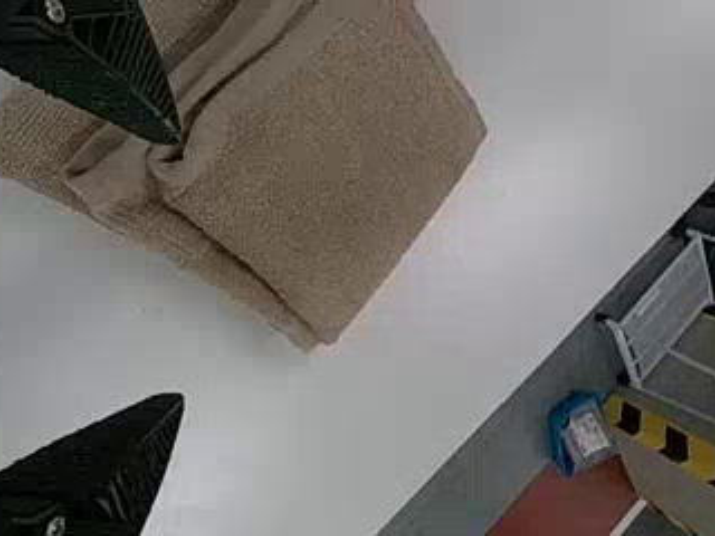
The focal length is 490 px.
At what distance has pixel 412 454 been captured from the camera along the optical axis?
1.377 ft

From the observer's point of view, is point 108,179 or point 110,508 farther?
point 108,179

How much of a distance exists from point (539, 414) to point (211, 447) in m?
1.765

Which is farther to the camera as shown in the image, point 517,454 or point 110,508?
point 517,454

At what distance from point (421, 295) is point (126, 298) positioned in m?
0.206

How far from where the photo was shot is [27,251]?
0.253 m

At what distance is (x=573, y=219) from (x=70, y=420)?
0.413 meters

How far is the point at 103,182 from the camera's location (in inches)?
8.64

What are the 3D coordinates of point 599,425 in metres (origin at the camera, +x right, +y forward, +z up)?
(0.934, 1.825, -0.607)

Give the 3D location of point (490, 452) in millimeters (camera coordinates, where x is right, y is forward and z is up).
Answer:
(492, 1770, -680)

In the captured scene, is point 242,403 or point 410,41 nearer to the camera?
point 410,41

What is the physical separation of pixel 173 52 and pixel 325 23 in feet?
0.254

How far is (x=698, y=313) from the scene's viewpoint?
2.066 metres

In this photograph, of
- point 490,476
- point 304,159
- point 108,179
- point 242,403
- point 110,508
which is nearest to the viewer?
point 110,508

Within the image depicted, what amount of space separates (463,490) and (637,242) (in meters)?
1.534

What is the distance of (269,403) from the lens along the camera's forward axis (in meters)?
0.342

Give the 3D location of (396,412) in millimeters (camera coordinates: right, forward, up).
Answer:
(33, 398, -118)

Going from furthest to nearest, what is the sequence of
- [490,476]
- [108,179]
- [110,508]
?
[490,476] → [108,179] → [110,508]

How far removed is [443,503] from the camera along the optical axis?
1734 mm

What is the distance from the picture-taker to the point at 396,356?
38.2cm

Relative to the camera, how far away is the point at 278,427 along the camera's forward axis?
351 mm

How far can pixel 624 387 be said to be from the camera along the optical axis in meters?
2.020

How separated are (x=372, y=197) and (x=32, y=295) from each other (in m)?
0.190
